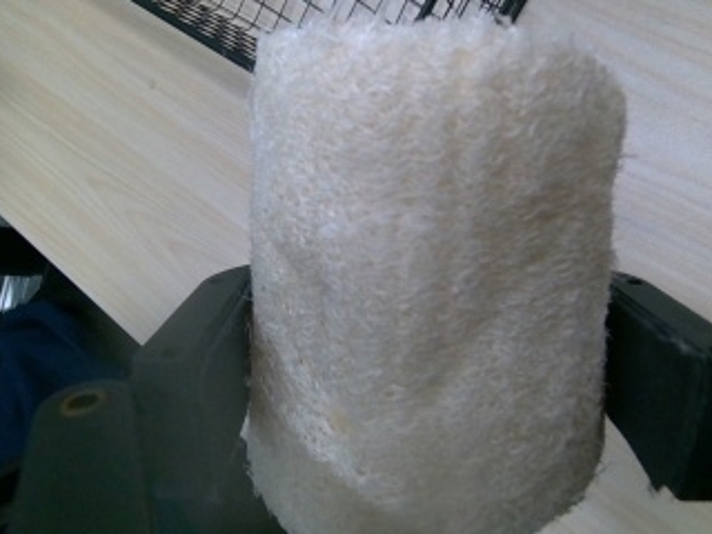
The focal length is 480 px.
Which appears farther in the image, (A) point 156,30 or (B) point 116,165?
(B) point 116,165

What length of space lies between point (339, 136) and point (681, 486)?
0.07m

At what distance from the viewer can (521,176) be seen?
0.06m

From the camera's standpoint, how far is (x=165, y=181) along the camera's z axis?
0.982 feet

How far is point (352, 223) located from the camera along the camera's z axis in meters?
0.06

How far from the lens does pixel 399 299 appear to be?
64 mm

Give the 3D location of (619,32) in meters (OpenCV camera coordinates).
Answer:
(0.105, -0.093, 0.186)

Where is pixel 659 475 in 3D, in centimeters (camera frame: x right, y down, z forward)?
(4.8, 3.3, 7.3)

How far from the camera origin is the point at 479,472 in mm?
70

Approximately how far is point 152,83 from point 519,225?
0.30m

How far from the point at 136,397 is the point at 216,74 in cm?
25.0

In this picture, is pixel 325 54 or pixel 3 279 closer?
pixel 325 54

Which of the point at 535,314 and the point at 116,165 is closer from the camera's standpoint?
the point at 535,314

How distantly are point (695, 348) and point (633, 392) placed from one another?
17 millimetres

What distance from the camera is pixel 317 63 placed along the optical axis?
6.2cm

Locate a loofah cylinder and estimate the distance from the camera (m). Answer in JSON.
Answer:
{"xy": [428, 277], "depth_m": 0.063}

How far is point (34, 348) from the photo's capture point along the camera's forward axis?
1.407 feet

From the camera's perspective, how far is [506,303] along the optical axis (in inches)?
2.59
